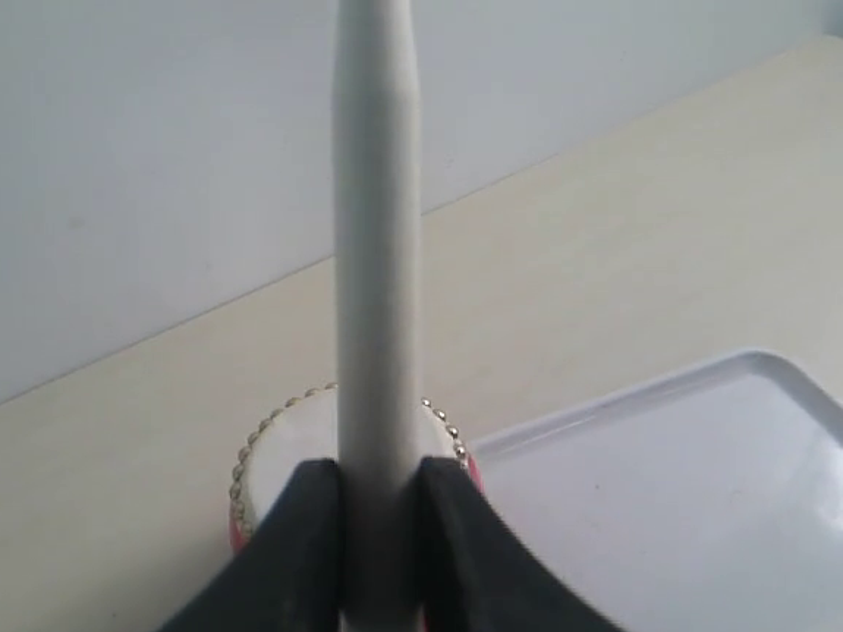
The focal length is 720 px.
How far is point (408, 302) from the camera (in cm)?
10.7
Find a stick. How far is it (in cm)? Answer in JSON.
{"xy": [374, 264], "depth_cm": 10.4}
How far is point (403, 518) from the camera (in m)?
0.11
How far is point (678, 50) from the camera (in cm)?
75.8
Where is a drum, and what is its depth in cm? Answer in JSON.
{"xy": [289, 450], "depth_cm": 37.0}
